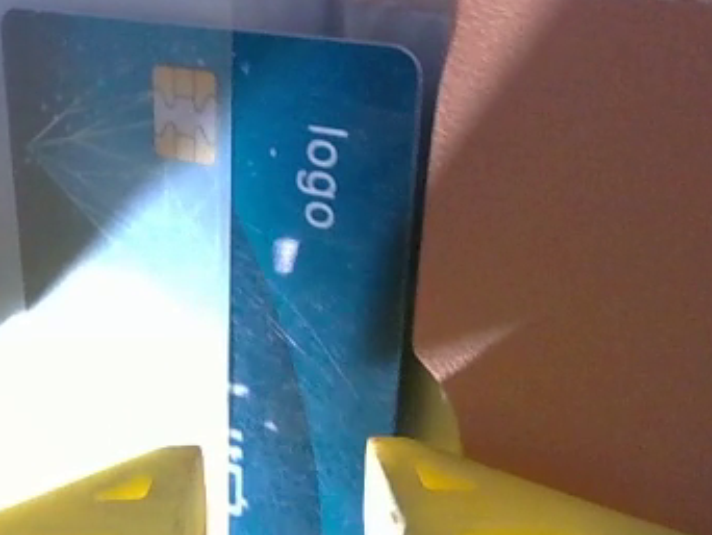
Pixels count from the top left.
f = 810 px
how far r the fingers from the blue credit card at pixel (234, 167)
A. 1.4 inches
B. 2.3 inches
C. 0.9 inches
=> A
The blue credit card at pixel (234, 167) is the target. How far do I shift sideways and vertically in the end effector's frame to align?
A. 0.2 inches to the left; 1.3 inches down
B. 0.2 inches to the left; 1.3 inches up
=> B
